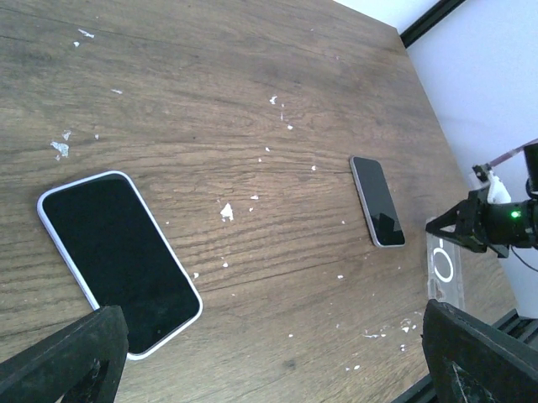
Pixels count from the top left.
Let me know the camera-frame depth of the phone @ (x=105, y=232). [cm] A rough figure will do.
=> Around 27 centimeters.
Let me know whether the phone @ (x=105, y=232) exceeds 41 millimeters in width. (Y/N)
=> Y
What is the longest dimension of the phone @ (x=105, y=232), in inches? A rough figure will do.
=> It comes to about 6 inches.
